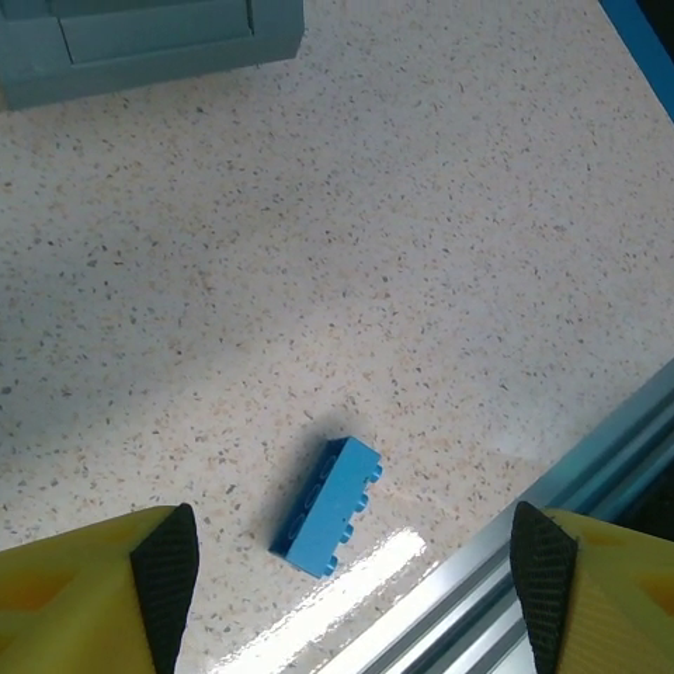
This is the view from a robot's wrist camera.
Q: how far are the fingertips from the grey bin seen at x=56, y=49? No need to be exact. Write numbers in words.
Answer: twenty-five centimetres
